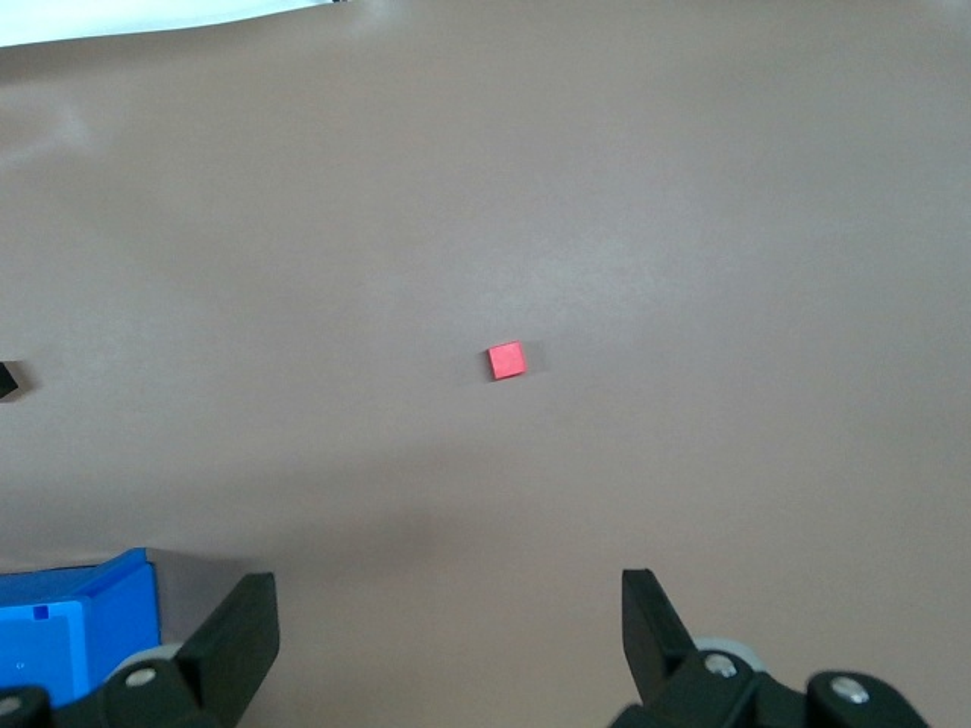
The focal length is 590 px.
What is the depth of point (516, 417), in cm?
67.1
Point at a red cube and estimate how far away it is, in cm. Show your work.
Position in the image: (505, 360)
Edges: (489, 364), (525, 356)
Apparent size = √((525 − 489)² + (364 − 356)²) = 37 px
Physical size ≈ 4.1 cm
Distance from the camera = focal length × physical size ÷ apparent size = 590 × 4.1 ÷ 37 = 65.4 cm
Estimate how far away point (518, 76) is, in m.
0.659
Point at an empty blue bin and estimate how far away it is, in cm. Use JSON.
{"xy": [76, 622], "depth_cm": 51.9}
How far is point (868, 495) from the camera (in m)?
0.673
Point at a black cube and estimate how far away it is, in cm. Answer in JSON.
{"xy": [8, 379], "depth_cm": 66.5}
